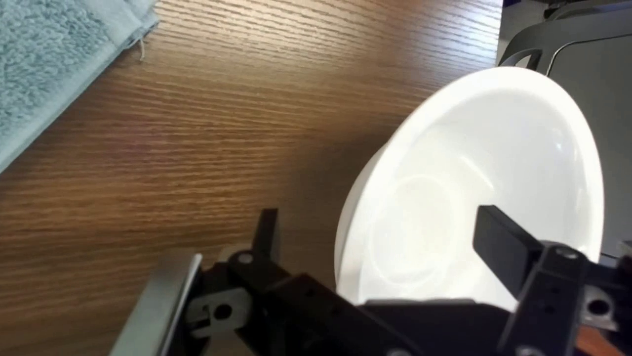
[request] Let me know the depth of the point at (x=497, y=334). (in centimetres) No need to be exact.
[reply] 9
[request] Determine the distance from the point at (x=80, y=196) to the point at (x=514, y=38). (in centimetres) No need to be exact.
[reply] 83
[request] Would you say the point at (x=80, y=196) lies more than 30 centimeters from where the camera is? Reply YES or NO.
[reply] NO
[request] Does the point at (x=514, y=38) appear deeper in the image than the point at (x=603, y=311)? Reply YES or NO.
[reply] YES
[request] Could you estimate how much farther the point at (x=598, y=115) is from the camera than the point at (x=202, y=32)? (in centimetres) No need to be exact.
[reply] 44
